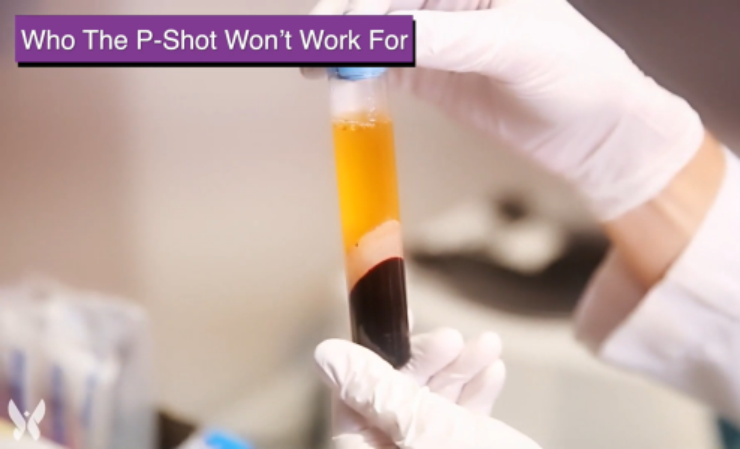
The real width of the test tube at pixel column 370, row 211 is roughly 1.5 cm.
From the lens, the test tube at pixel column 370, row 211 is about 24.9 cm away.
